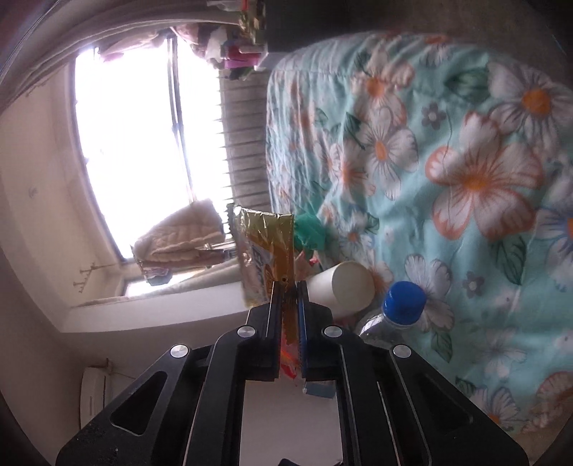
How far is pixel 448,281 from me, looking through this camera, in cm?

11.7 centimetres.

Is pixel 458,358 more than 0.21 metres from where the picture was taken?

No.

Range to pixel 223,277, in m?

1.601 metres.

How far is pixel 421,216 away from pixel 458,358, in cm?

11.3 centimetres.

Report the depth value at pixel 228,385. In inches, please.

1.9 inches.

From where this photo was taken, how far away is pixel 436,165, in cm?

10.7 centimetres.

